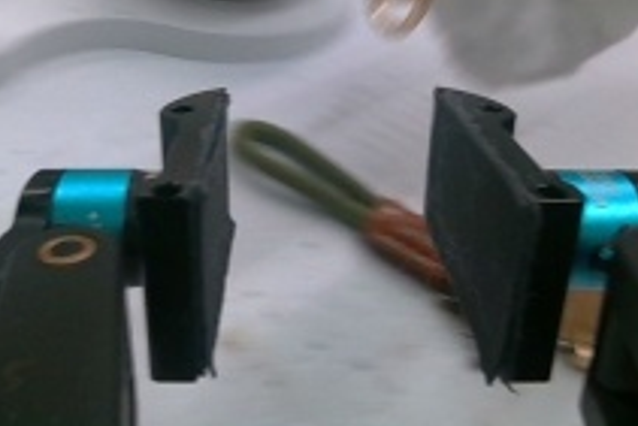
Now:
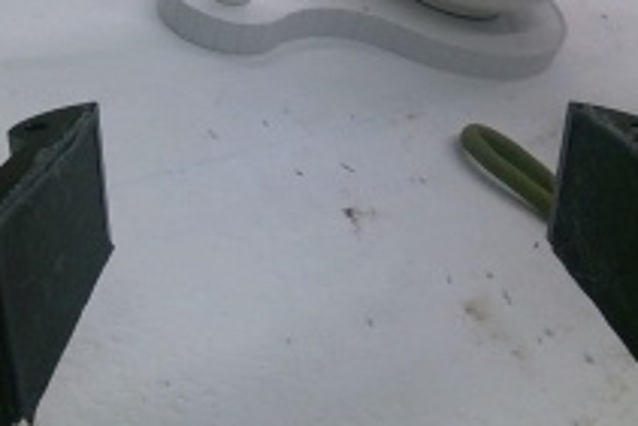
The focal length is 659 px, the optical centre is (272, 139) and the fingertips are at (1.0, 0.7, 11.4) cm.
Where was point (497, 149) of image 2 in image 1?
[268, 142]
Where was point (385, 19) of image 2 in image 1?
[142, 20]
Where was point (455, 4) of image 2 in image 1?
out of view
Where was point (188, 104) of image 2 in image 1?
out of view
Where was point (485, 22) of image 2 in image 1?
[263, 1]
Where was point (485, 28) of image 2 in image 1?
[262, 8]
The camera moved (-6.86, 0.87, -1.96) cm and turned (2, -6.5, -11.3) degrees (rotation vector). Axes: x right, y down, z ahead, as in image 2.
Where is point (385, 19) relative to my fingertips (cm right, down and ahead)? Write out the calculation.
Same point in image 1: (142, 20)
Lens distortion: small
With the camera's turn undone = (142, 20) rotated by (-2, 6.5, 11.3) degrees = (241, 30)
Parallax in x = 241 - 385 = -144 px
Pixels from centre = 241 - 272 = -31 px
Depth = (focal length * move right - pixels from centre * move ahead) / parallax = (659 * (-6.86) - (-31) * (-1.96)) / (-144) = (-4520.74 - 60.76) / (-144) = -4581.5 / (-144) = 31.8 cm
Right of the camera = (x - centre x) * depth / focal length = (385 - 272) * 31.8 / 659 = 5.5 cm
Down from the camera = (y - centre y) * depth / focal length = (19 - 139) * 31.8 / 659 = -5.8 cm
Offset = (right, down, depth) - fingertips = (5.5, -5.8, 31.8) - (1.0, 0.7, 11.4) = (4.5, -6.5, 20.4) cm
Between the fingers? no
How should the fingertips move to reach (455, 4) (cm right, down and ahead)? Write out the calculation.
Same point in image 1: out of view, so can't triangulate
Depth ~ 33.5 cm
Right of the camera = (x - centre x) * depth / focal length = (455 - 272) * 33.5 / 659 = 9.3 cm
Down from the camera = (y - centre y) * depth / focal length = (4 - 139) * 33.5 / 659 = -6.9 cm
Offset = (right, down, depth) - fingertips = (9.3, -6.9, 33.5) - (1.0, 0.7, 11.4) = (8.3, -7.6, 22.1) cm
Between the fingers? no
